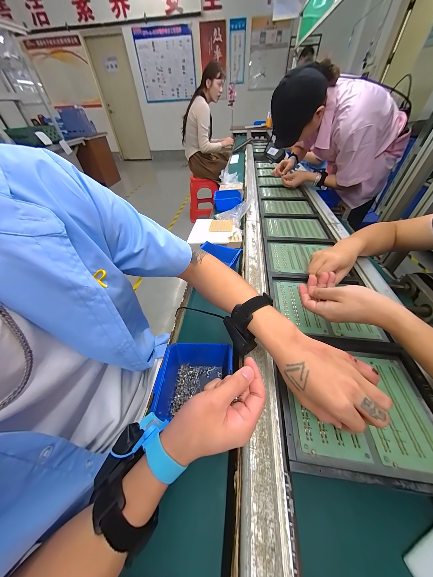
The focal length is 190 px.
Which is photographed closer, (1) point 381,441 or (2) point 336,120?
(1) point 381,441

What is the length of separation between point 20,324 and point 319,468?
353mm

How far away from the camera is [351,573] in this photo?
240 mm

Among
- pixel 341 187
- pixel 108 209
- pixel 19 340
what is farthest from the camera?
pixel 341 187

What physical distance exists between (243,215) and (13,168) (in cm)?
65.2

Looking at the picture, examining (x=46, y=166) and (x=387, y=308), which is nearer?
(x=46, y=166)

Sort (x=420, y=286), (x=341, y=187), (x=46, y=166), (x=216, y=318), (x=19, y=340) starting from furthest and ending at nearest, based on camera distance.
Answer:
(x=341, y=187) → (x=420, y=286) → (x=216, y=318) → (x=46, y=166) → (x=19, y=340)

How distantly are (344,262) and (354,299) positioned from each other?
152 mm

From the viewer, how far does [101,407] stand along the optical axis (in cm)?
29.3

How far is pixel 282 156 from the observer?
2.460 ft

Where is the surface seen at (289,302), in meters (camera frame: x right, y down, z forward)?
(0.163, 0.031, 0.413)

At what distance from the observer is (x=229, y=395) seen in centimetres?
20.5

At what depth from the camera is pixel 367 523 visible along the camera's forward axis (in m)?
0.266

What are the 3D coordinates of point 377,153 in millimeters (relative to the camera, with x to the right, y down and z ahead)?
(695, -581, 799)

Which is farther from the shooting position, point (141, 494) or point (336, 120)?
point (336, 120)

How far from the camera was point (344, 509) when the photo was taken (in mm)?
280

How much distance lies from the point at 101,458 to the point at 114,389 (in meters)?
0.090

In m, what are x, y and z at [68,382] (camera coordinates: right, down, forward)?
(-0.178, 0.113, 0.223)

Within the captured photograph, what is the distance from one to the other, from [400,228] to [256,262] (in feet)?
1.309

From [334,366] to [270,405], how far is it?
0.354ft

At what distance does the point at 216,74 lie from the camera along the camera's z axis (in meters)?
1.529

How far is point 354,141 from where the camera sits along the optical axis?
0.677m

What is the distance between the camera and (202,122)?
61.62 inches
